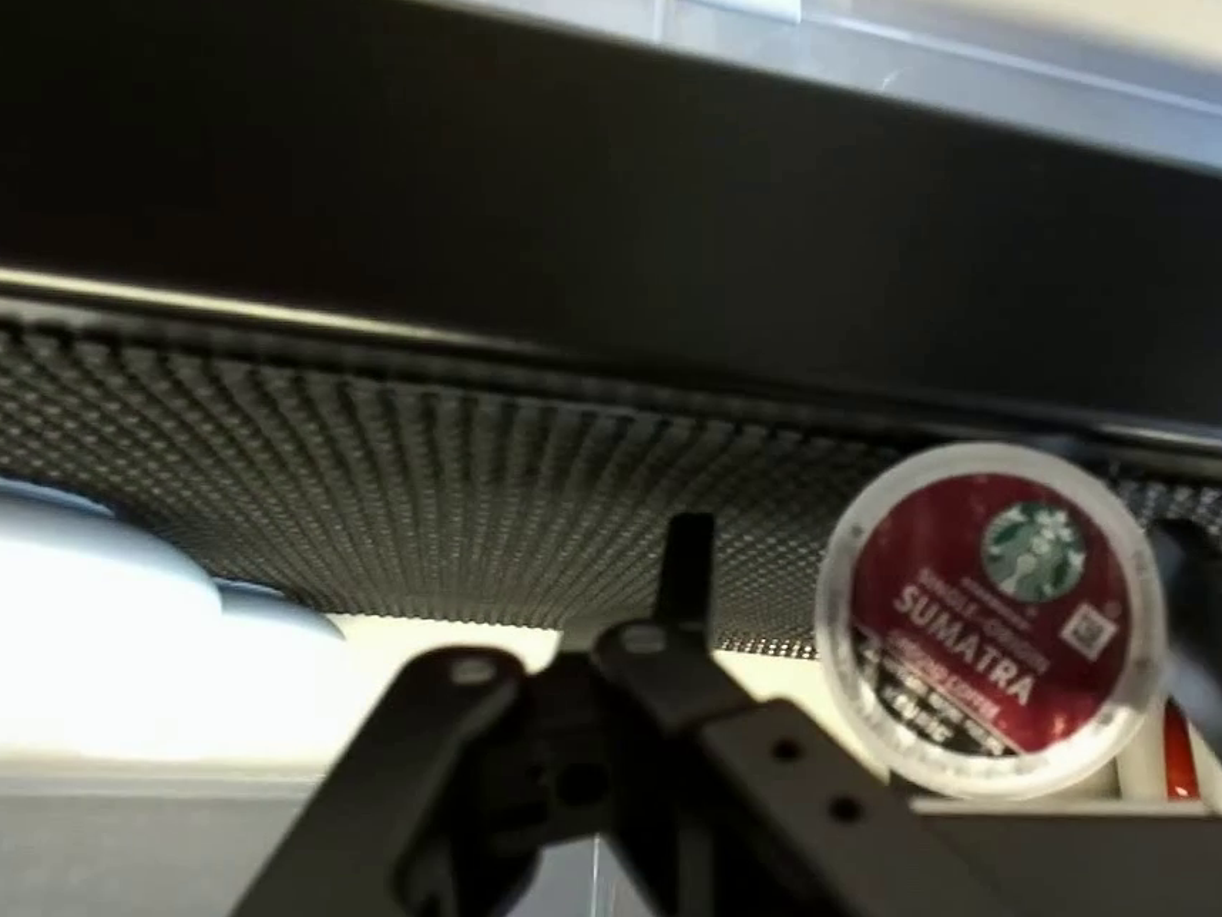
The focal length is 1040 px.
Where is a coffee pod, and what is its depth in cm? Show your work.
Position in the image: (989, 621)
Endpoints: (813, 621), (1167, 621)
Apparent size = 1167 − 813 = 354 px
Real size ≈ 4.9 cm
Depth = focal length × real size / apparent size = 1040 × 4.9 / 354 = 14.4 cm
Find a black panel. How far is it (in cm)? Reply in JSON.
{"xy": [727, 228], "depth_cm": 14.0}
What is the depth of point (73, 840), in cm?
38.9
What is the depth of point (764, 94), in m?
0.144
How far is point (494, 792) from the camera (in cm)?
10.9
